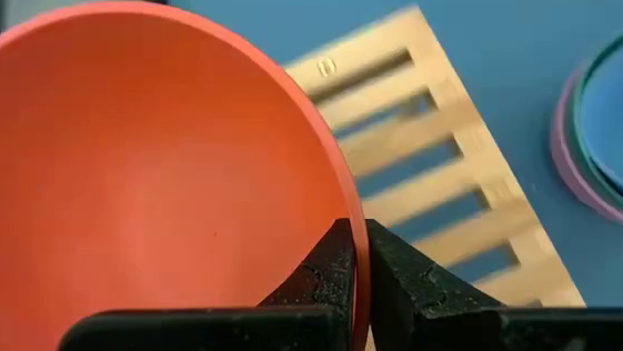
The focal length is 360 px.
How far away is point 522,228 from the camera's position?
0.564 ft

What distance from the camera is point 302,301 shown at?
61mm

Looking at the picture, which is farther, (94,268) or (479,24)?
(479,24)

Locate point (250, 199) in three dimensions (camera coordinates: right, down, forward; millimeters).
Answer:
(-23, 9, 138)

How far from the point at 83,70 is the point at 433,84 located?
0.537ft

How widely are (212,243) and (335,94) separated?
0.379 feet

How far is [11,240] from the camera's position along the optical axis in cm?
13.7

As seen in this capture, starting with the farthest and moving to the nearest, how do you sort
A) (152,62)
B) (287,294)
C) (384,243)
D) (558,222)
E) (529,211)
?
1. (558,222)
2. (529,211)
3. (152,62)
4. (384,243)
5. (287,294)

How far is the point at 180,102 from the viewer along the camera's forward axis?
13.2 cm

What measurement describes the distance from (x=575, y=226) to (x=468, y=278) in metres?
0.106

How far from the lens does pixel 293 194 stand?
0.420ft

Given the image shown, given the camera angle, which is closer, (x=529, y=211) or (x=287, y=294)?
(x=287, y=294)

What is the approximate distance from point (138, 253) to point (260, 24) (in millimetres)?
334

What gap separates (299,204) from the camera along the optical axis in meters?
0.127

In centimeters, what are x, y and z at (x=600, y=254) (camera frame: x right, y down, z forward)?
(25.0, 6.9, 30.0)

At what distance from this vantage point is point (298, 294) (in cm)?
6.3

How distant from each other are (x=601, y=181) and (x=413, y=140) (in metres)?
0.145

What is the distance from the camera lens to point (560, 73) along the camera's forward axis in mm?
330

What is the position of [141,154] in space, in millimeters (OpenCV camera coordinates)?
(-67, -8, 144)

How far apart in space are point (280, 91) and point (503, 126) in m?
0.298

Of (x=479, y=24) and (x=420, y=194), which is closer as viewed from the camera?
(x=420, y=194)

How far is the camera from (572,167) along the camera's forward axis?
254mm

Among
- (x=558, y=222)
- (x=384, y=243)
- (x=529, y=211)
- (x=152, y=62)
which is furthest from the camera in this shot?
(x=558, y=222)
